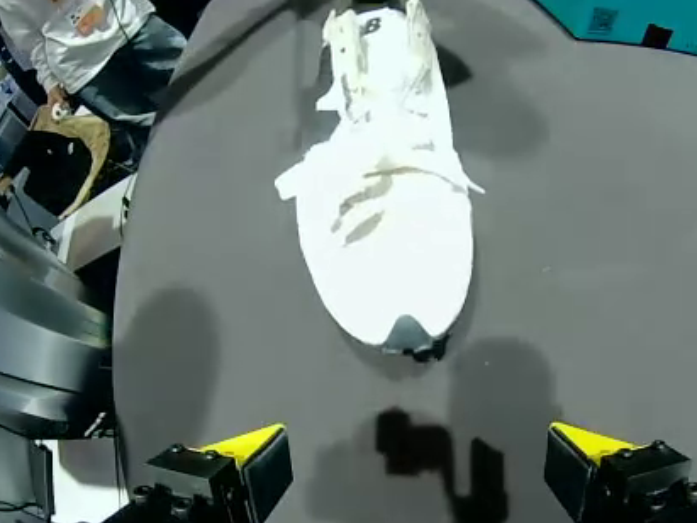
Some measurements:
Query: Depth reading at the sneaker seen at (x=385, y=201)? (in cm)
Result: 18.3 cm.
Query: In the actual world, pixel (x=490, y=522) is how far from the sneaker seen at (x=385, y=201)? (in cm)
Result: 21.8 cm.
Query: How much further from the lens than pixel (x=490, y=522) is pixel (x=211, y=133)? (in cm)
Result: 23.0 cm.
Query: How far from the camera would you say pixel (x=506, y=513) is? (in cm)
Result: 18.1 cm.
